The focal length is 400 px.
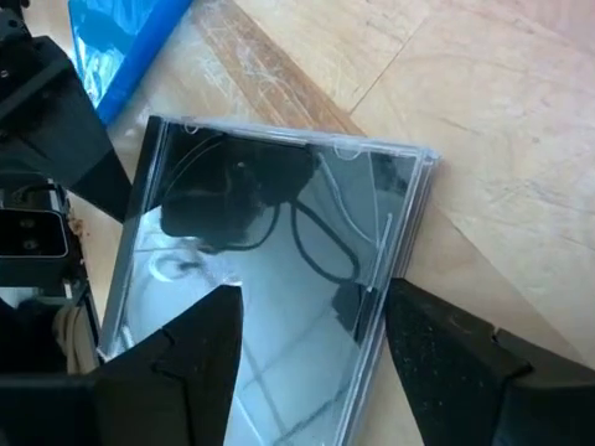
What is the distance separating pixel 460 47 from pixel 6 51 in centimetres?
14.5

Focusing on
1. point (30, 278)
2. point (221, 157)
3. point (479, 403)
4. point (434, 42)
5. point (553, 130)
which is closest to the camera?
point (479, 403)

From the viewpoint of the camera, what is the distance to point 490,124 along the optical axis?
4.22 inches

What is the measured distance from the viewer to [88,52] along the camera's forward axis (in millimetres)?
272

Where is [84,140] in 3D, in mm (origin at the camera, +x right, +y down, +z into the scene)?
(-86, -33, 159)

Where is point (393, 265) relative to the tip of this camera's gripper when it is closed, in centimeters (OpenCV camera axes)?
(2.2, -0.7, 0.3)

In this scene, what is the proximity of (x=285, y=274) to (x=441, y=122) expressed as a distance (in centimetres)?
6.7

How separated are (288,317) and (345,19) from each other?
10.4cm

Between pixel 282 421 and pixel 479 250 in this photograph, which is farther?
pixel 282 421

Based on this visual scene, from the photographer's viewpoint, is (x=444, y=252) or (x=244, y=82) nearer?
(x=444, y=252)

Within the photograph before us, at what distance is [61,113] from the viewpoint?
0.500ft

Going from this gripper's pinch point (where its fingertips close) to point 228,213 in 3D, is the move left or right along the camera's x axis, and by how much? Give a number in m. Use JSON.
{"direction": "left", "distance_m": 0.031}

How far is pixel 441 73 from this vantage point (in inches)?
4.61

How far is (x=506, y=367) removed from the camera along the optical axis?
2.52 inches

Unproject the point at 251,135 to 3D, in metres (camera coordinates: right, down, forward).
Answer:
(-0.018, -0.033, 0.153)

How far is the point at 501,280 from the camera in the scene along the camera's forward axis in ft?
0.331

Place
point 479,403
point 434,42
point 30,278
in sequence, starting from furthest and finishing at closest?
point 30,278 > point 434,42 > point 479,403

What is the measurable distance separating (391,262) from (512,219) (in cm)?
3.1

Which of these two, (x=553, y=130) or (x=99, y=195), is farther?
(x=99, y=195)

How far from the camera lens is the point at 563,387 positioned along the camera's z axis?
2.03 inches

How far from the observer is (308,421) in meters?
0.125

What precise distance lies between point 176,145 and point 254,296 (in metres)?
0.081

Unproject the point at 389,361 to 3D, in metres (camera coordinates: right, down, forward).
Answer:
(0.026, 0.039, 0.115)

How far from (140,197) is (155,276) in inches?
1.49

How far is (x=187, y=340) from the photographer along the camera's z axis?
0.227 feet

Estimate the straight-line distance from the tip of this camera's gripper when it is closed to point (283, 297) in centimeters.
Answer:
2.9

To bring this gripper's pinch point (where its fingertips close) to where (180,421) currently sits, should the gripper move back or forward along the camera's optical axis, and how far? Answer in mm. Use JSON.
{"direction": "back", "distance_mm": 53}
